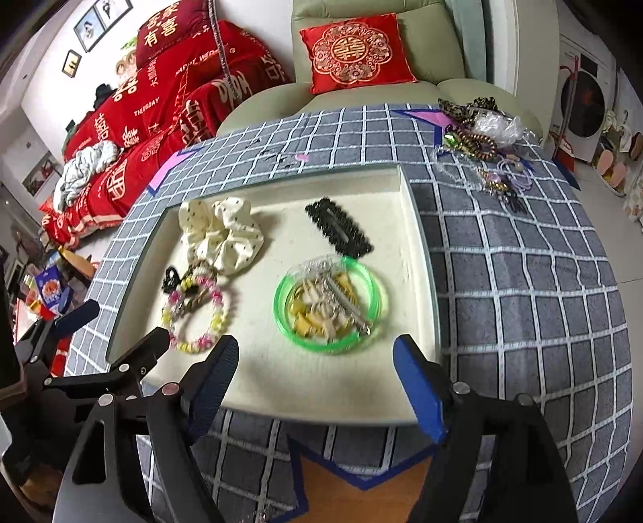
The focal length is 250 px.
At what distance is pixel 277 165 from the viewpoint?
1.032ft

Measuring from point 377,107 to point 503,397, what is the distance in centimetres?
45.1

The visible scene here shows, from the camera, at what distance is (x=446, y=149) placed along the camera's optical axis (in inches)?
10.00

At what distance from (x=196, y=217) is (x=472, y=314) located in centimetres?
25.8

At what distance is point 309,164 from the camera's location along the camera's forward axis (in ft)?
0.975

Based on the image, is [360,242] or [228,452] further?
[360,242]

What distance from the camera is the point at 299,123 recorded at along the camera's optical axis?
38.0 cm

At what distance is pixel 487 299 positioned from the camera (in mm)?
157

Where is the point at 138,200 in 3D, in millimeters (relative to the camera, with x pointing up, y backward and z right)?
(156, -408, -373)

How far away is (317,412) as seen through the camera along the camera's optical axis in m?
0.150

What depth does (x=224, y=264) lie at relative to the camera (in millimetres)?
214

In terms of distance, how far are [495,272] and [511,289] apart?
21mm

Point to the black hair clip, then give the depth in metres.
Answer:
(338, 231), 0.214 metres

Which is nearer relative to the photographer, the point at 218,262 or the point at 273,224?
the point at 218,262

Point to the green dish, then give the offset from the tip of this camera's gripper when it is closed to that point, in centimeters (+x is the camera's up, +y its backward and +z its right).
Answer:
(328, 304), offset (1.5, -4.8, 0.8)

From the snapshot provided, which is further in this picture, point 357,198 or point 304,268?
point 357,198

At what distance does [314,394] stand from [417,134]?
0.339 m

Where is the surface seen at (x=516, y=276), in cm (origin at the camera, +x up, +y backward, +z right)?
(-0.1, -15.6, 16.9)

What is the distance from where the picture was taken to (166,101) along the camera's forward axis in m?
1.101
